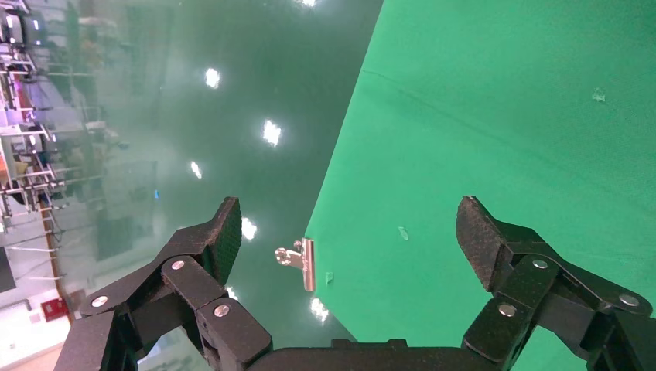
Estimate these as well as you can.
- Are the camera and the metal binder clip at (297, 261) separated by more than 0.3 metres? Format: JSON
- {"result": true}
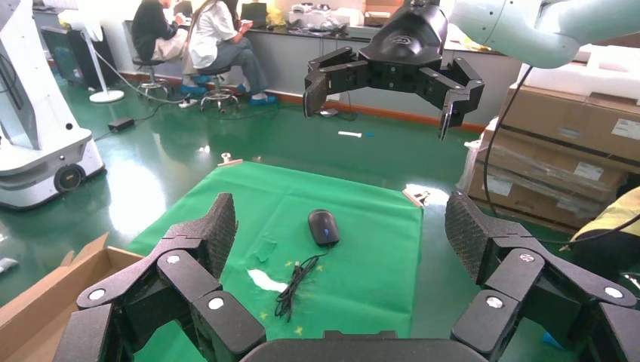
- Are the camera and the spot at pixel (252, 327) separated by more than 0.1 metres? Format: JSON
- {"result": false}
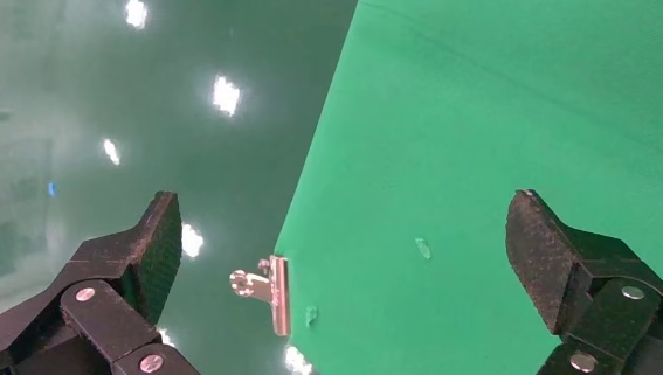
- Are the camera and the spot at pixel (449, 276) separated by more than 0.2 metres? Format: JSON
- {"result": true}
